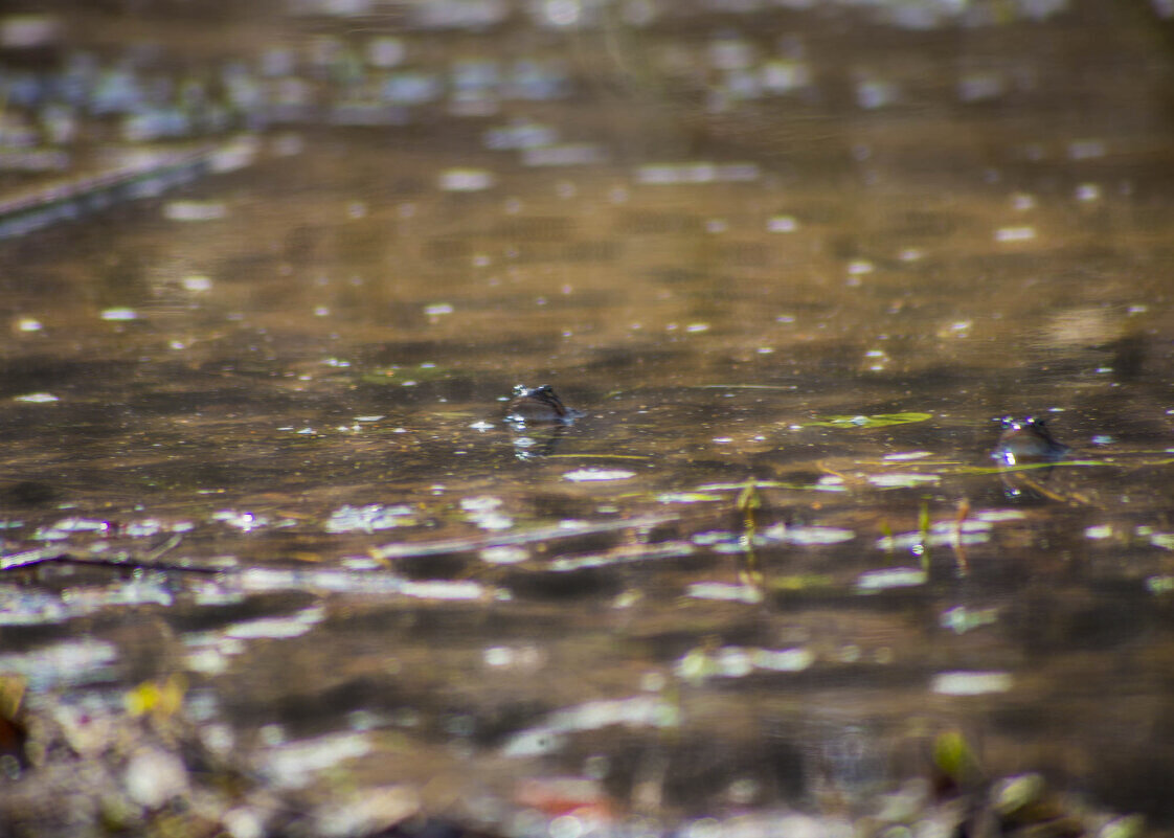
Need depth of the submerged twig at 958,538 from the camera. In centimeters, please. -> about 68.4 cm
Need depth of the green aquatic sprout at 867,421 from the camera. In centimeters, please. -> about 79.1 cm
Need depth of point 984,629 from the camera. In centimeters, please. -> about 62.7 cm
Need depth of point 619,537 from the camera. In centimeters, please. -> about 69.1 cm
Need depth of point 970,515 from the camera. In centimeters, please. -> about 70.0 cm
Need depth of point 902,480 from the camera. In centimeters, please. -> about 73.0 cm
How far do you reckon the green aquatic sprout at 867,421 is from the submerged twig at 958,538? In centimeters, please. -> about 11.6 cm
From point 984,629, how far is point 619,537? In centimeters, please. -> about 13.5 cm
